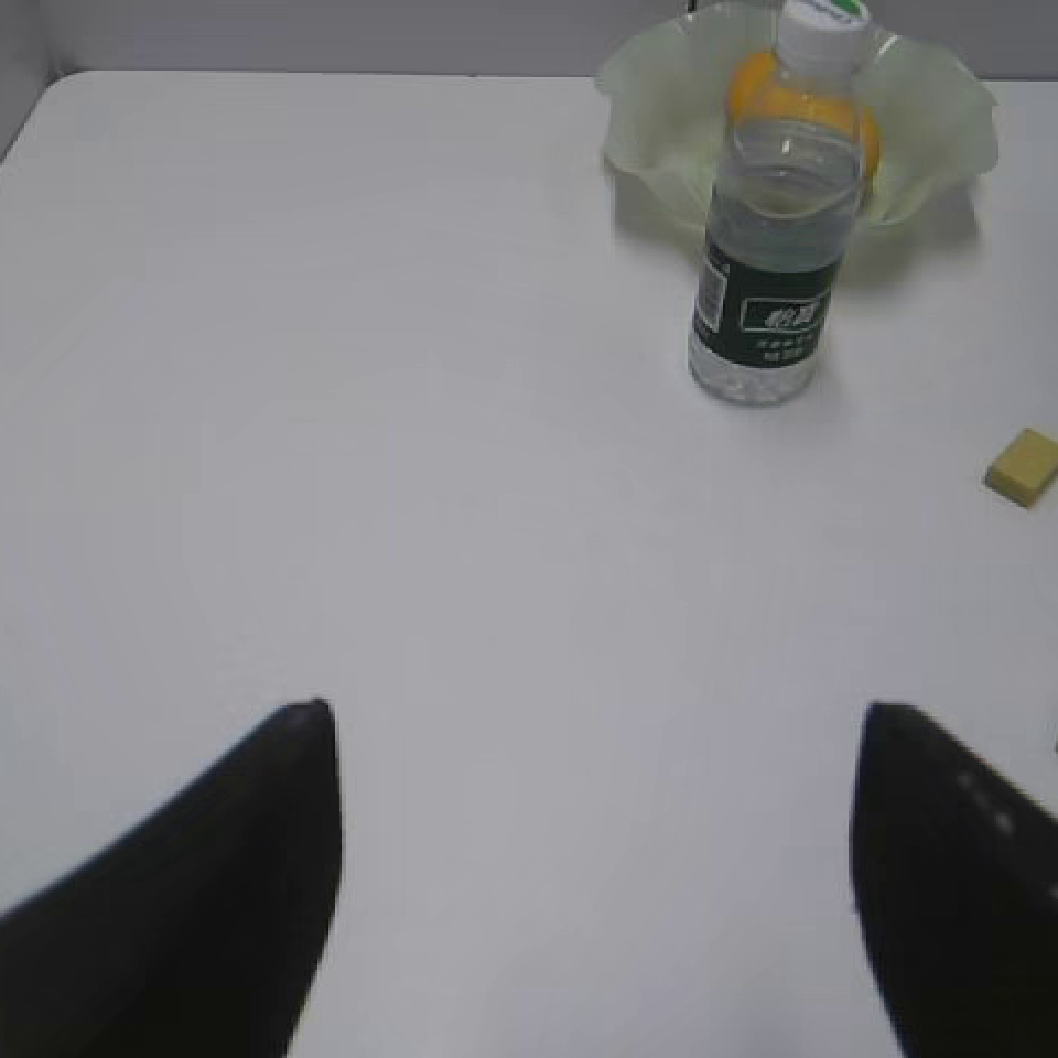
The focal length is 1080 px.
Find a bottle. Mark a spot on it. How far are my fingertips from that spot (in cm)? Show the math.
Where the fingertips would meet: at (588, 775), depth ~ 12.0 cm
Bottle: at (785, 199), depth ~ 42.3 cm
Ahead = object depth - fingertip depth = 42.3 - 12.0 = 30.3 cm
Right of the fingertips ~ 8.2 cm
Down from the fingertips ~ -14.5 cm
Straight-line distance = sqrt(ahead**2 + right**2 + down**2) = sqrt(30.3**2 + 8.2**2 + (-14.5)**2) = 34.6 cm
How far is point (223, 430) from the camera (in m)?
0.482
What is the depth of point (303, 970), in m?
0.108
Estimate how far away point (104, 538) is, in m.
0.441
